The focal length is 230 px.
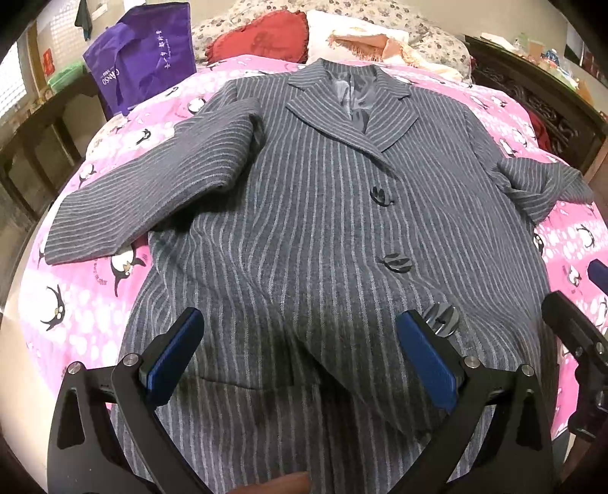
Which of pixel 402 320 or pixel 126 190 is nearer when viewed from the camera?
pixel 402 320

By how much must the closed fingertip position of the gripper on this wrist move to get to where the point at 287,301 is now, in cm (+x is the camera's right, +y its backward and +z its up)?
(-0.8, 0.1, 0.6)

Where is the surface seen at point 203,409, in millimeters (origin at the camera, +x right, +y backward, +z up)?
(-57, -104, -93)

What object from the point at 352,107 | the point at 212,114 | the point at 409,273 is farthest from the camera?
the point at 352,107

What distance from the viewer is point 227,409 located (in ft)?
0.348

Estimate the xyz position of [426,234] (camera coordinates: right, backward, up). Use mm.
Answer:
(105, -177, 12)

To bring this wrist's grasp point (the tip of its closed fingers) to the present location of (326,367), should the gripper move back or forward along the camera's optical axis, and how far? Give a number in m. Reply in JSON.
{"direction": "back", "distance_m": 0.021}

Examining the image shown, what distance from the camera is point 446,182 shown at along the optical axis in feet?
0.697

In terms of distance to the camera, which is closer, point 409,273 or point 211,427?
point 211,427

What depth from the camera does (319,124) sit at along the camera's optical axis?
0.261m

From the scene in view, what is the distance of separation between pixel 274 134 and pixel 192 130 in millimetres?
100

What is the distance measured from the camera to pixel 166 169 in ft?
0.634

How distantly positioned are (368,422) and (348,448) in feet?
0.066

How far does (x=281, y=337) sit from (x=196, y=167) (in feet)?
0.469

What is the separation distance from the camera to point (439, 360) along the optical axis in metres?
0.067

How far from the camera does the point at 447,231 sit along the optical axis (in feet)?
0.583

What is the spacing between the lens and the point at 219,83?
0.312 metres

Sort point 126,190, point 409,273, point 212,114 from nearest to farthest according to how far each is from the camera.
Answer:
point 409,273 → point 126,190 → point 212,114

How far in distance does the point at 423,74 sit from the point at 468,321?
1.866 feet

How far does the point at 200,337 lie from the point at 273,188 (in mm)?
137

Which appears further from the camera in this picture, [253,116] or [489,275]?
[253,116]

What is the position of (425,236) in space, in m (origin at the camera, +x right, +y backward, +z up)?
(0.103, -0.176, 0.010)

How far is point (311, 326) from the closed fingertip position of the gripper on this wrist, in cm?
1.2

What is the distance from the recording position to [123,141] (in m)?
0.278

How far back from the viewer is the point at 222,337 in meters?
0.126

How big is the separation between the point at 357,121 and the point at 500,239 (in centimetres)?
22.4

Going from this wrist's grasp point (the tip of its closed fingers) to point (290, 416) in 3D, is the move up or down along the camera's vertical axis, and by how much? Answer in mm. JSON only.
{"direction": "down", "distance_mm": 58}
